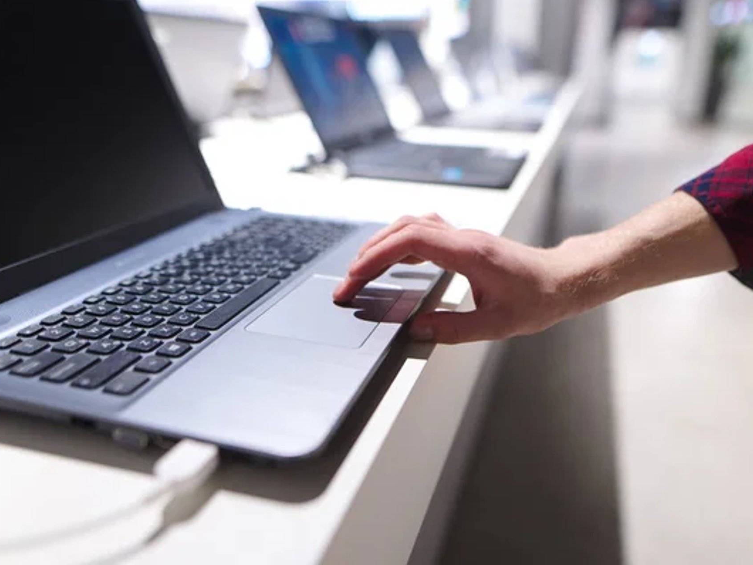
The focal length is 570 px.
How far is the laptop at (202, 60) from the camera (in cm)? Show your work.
Opposite edges: (198, 17), (198, 122)
Actual size ~ 23.5 cm
Size in the image = 122 - 17 = 105 px
Distance from the camera = focal length * actual size / size in the image = 570 * 23.5 / 105 = 127.6 cm
